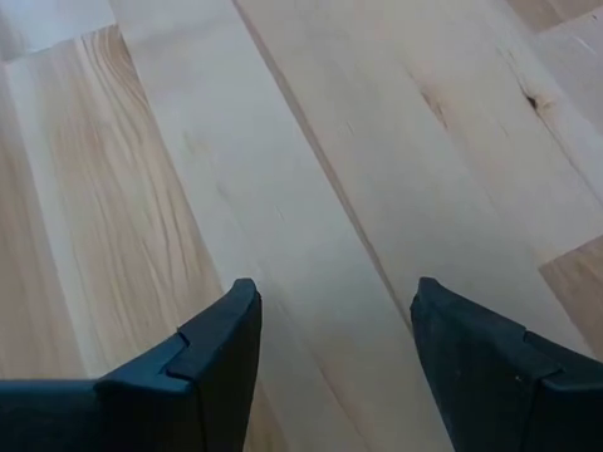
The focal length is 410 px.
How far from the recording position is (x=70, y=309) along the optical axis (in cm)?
11.7

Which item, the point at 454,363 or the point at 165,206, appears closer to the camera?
the point at 454,363

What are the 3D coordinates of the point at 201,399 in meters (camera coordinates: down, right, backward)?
(0.026, -0.015, -0.060)

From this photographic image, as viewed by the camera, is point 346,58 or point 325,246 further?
point 346,58

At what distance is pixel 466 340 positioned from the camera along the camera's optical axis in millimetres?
77

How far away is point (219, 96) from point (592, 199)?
12.7cm

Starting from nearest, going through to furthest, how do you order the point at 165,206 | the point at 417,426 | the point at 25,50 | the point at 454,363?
the point at 454,363
the point at 417,426
the point at 165,206
the point at 25,50

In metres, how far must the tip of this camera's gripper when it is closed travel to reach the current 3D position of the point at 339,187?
0.039

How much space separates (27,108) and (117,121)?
0.034 meters

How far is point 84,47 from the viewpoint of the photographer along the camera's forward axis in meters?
0.151

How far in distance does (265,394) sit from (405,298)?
0.156ft

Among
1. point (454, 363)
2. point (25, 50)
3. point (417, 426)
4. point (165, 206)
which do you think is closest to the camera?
point (454, 363)

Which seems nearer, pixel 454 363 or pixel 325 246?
pixel 454 363

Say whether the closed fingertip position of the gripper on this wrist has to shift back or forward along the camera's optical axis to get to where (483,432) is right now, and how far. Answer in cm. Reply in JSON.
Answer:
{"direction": "back", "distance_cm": 3.7}

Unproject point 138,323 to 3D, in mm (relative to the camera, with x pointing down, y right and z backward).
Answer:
(28, -47, -116)

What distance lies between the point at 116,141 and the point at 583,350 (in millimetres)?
157

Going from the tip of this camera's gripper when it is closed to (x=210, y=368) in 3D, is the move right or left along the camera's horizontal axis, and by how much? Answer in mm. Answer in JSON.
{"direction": "left", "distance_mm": 23}

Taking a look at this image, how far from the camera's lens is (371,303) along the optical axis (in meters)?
0.117

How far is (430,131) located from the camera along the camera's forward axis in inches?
5.41

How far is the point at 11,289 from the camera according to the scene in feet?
0.391

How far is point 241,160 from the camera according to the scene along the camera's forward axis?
0.439 ft

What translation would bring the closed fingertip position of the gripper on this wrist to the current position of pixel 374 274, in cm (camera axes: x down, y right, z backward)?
(-0.6, 1.3, -1.1)

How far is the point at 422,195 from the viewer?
0.424ft

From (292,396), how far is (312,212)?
54mm

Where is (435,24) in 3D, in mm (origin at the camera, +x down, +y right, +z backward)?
(-76, 51, -154)

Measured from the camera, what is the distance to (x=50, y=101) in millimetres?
142

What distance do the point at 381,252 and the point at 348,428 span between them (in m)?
0.050
